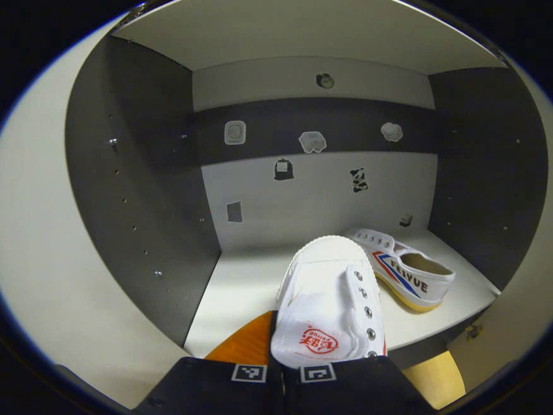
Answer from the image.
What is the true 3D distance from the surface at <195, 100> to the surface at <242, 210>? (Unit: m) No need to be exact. 0.26 metres
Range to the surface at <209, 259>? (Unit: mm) 341 millimetres
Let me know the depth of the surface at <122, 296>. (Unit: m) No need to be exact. 0.11 metres
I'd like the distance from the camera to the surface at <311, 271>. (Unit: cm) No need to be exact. 15 centimetres
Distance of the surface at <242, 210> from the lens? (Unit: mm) 385 millimetres
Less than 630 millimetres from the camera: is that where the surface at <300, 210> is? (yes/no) Yes
